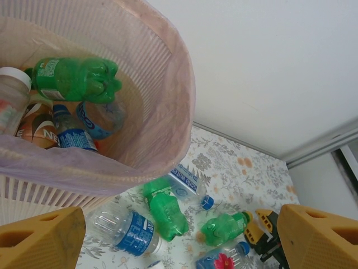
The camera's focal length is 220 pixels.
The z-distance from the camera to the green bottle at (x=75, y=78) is 28.1 cm.
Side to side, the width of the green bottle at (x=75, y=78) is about 5.7 cm.
